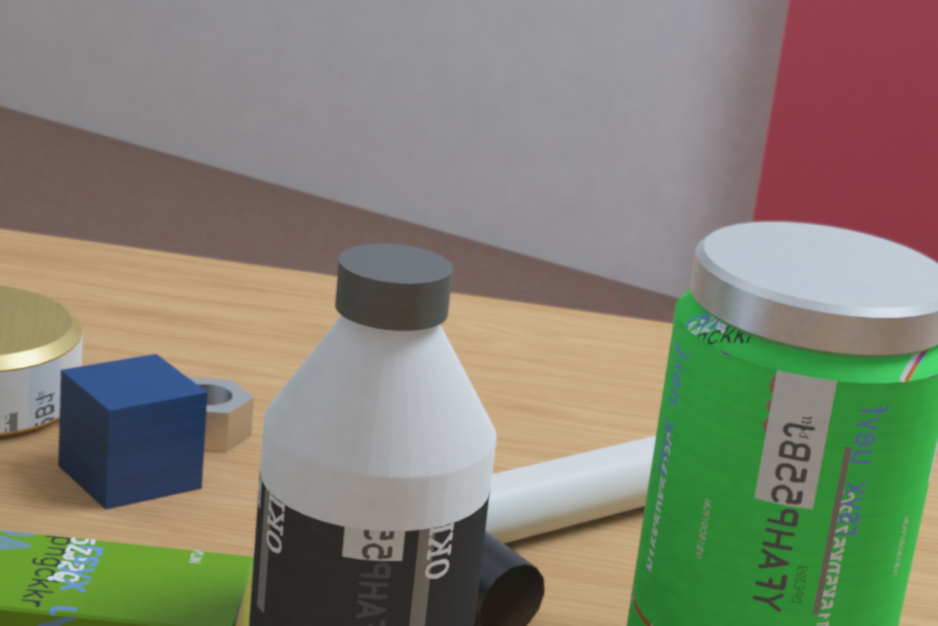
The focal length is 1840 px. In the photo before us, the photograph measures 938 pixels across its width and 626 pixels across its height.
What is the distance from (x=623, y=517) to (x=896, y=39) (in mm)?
1967

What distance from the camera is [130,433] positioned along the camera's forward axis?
65.6 cm

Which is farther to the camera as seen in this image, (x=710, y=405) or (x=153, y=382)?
(x=153, y=382)

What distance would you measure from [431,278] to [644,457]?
0.795 ft

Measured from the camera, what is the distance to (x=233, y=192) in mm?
3255

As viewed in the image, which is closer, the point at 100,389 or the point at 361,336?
the point at 361,336

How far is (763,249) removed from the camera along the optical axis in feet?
1.765

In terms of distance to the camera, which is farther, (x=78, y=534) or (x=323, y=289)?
(x=323, y=289)

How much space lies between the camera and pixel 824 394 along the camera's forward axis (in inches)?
19.82

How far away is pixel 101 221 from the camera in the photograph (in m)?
3.037

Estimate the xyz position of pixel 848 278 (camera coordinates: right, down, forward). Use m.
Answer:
(0.107, -0.010, 0.521)

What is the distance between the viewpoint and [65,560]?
21.39 inches

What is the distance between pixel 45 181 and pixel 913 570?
2.696 meters

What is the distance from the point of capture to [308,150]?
327.2 centimetres

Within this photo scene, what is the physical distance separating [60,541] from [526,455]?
0.779 ft

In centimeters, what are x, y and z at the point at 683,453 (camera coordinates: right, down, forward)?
(6.2, 4.1, 53.3)

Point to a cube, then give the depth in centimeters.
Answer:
(131,430), 65.6 centimeters

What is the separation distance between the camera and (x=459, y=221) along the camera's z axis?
3.153m
